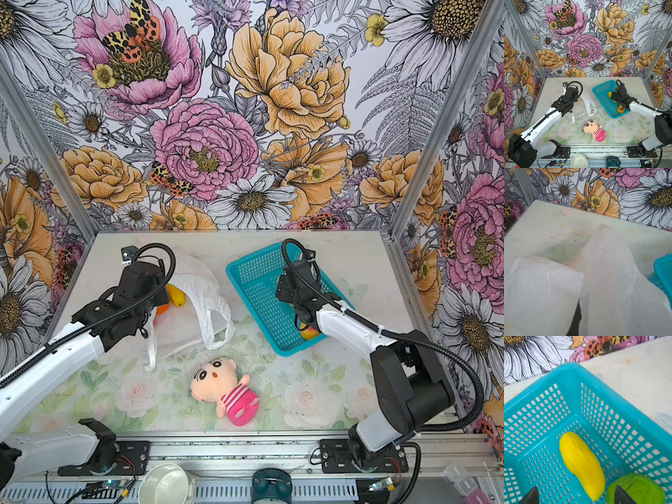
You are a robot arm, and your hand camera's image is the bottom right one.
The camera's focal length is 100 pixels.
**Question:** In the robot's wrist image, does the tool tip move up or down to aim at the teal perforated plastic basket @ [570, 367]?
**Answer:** up

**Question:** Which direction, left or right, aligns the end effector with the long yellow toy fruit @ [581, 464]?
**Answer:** right

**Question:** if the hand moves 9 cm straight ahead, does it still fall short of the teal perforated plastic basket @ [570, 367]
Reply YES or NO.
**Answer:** YES

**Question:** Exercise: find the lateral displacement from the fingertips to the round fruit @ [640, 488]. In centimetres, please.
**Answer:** right 8.7 cm

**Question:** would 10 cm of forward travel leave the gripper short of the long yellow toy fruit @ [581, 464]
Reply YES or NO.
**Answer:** NO

